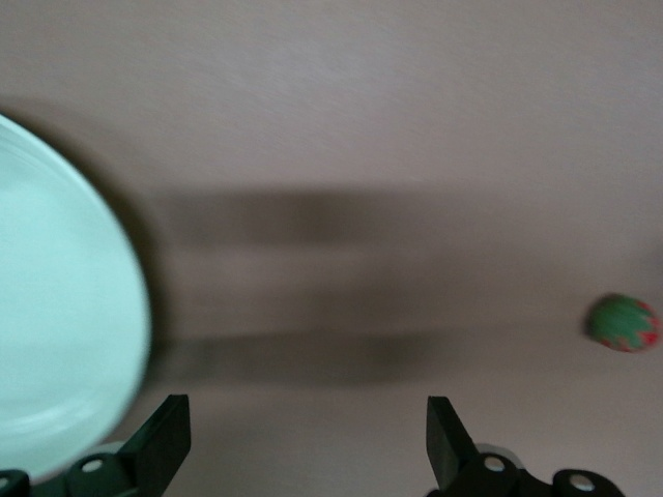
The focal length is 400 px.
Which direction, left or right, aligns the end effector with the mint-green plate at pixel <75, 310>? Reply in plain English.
Relative to the gripper, the mint-green plate at pixel <75, 310> is on the left.
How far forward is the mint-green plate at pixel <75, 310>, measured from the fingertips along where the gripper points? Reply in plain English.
For the fingertips to be even with the mint-green plate at pixel <75, 310>, the arm must advance 42 millimetres.
